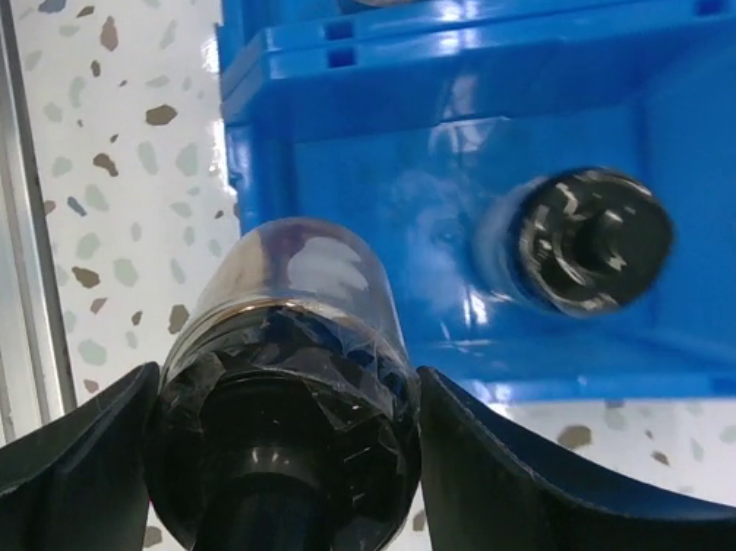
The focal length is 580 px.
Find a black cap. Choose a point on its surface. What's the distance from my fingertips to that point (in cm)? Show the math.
Where the fingertips would meet: at (288, 380), depth ≈ 14.9 cm
Black cap: at (587, 240), depth ≈ 19.8 cm
Ahead = object depth - fingertip depth = 19.8 - 14.9 = 4.9 cm
Right of the fingertips ≈ 10.3 cm
Down from the fingertips ≈ -4.2 cm
Distance = √(ahead² + right² + down²) = √(4.9² + 10.3² + (-4.2)²) = 12.2 cm
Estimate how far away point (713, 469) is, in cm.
32.0
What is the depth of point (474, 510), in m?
0.093
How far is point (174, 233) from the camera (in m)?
0.363
